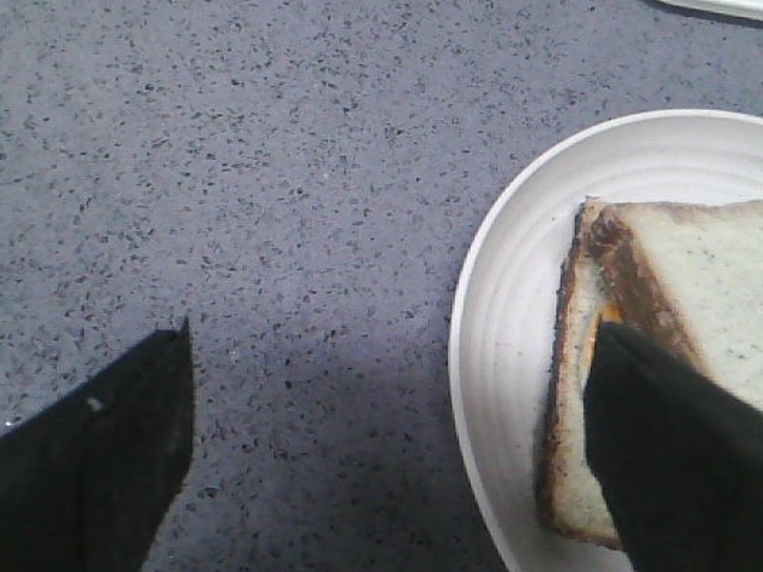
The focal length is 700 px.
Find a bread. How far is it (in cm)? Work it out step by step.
Position in the image: (572, 504)
Opposite edges: (566, 257), (579, 539)
Apparent span = sqrt((579 - 566)^2 + (539 - 257)^2) = 282 px
Actual span: about 8.8 cm
Distance from the camera = focal length * actual span / apparent span = 700 * 8.8 / 282 = 21.8 cm
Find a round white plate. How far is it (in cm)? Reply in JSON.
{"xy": [715, 157], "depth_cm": 26.0}
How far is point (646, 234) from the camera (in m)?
0.206
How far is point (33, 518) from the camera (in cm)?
6.8
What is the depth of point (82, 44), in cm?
26.9
